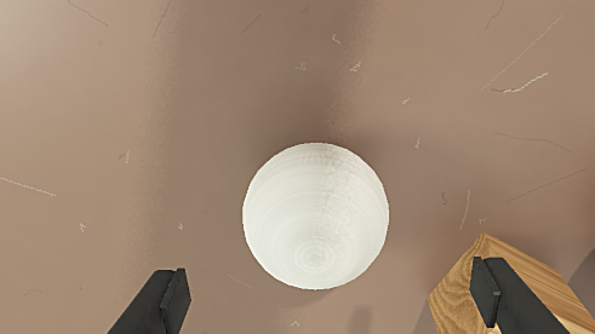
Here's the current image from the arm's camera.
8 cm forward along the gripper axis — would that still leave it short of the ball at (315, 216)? nope
